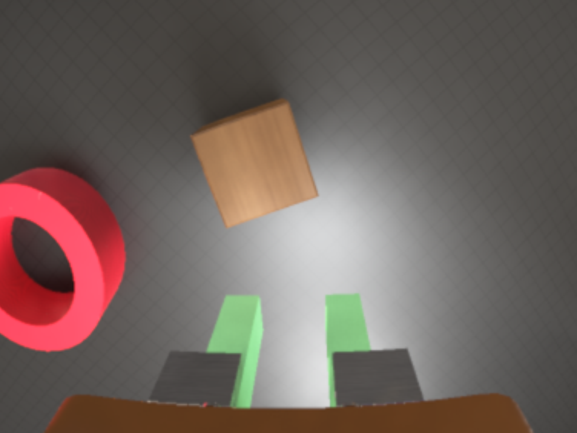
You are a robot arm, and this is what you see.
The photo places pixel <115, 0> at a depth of twenty-three centimetres.
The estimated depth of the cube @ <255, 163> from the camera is twenty-one centimetres.
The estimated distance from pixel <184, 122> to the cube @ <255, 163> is seven centimetres.
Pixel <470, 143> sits twenty-seven centimetres from the camera.
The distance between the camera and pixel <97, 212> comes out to twenty-five centimetres.
